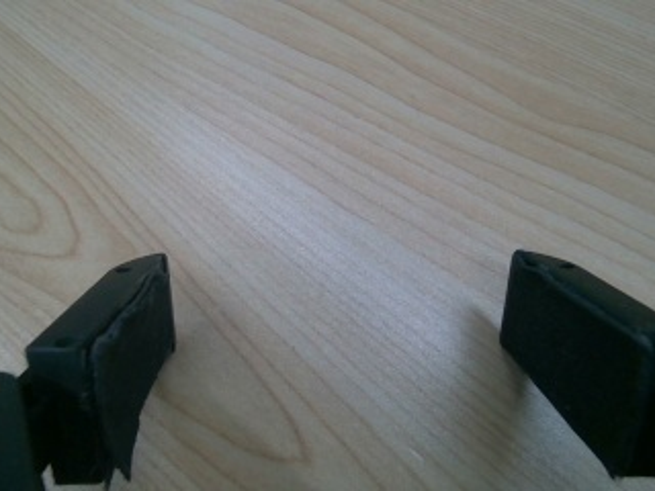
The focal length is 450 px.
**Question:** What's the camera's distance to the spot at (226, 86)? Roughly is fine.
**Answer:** 14cm

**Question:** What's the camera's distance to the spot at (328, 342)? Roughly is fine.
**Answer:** 11cm

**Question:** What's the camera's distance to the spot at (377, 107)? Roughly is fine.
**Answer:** 14cm

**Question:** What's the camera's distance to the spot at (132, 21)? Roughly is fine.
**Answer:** 16cm

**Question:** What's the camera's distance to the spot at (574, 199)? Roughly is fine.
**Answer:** 13cm

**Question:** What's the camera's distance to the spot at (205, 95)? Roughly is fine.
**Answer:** 14cm

